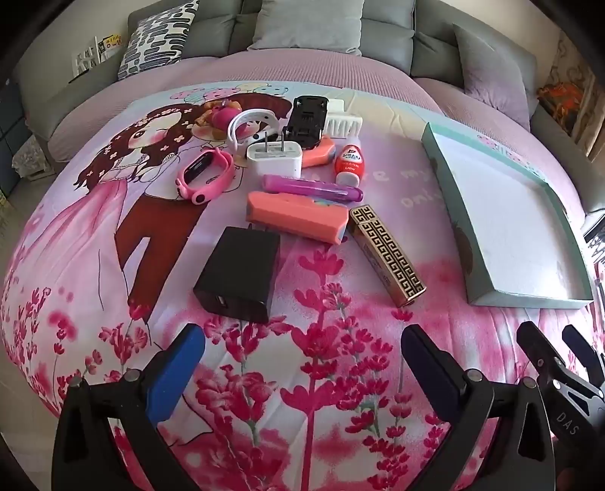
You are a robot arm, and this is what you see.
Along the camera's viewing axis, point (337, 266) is 15.8 cm out.
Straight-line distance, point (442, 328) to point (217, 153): 24.0 cm.
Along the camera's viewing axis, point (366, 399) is 11.0 cm out.
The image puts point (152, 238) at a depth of 16.0 cm.
